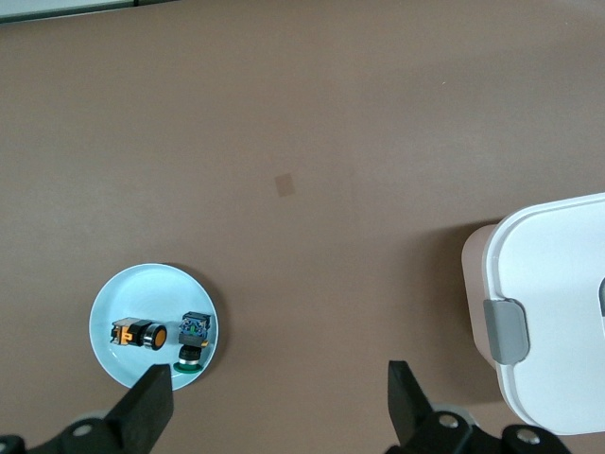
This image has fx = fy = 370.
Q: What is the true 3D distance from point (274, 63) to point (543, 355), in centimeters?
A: approximately 48.2 cm
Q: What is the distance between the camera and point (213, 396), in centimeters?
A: approximately 53.0 cm
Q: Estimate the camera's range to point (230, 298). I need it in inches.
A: approximately 20.7 in
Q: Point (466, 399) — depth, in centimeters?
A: approximately 51.6 cm
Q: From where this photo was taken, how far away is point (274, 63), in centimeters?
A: approximately 51.6 cm
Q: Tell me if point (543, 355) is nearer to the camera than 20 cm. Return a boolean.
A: false
